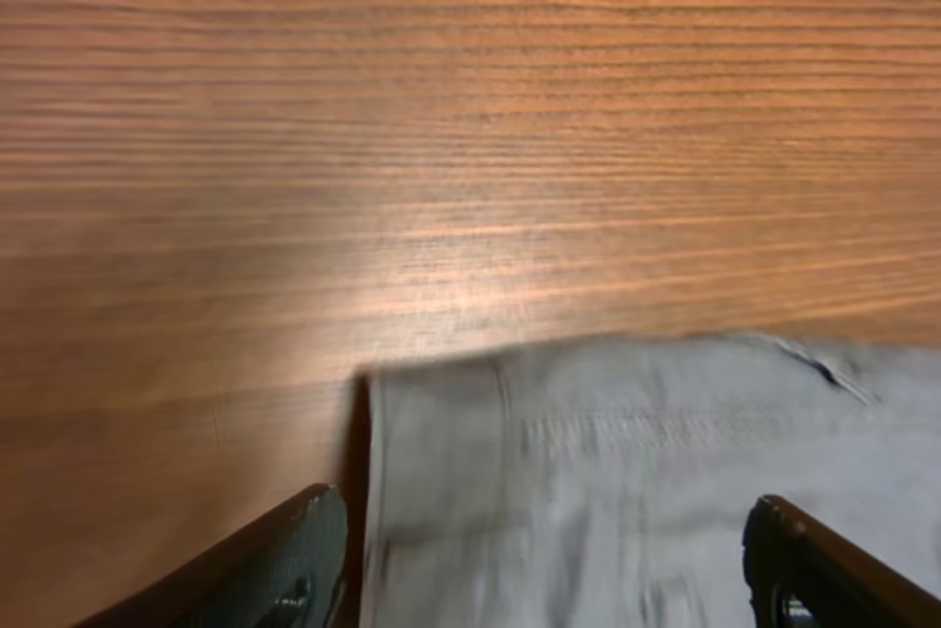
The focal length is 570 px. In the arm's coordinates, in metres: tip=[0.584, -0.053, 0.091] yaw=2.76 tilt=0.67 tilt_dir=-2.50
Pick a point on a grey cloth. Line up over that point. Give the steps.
Grey cloth: pixel (579, 459)
Spot straight below the gripper: (432, 445)
Error right in the picture ≈ 0.053 m
Error up in the picture ≈ -0.007 m
Picture right, in the arm's axes = (cos(yaw), sin(yaw)) = (cos(2.76), sin(2.76)) = (-0.928, 0.372)
Picture up, in the arm's axes = (-sin(yaw), cos(yaw)) = (-0.372, -0.928)
Move = error right × picture right + error up × picture up = 0.053 × (-0.928, 0.372) + (-0.007) × (-0.372, -0.928) = (-0.047, 0.026) m
Target = tip + move = (0.584, -0.053) + (-0.047, 0.026) = (0.537, -0.027) m
Distance to move = √((-0.047)² + 0.026²) = 0.054 m
Lined up to begin with (within 0.02 m)? 0.054 ≥ 0.02, so no
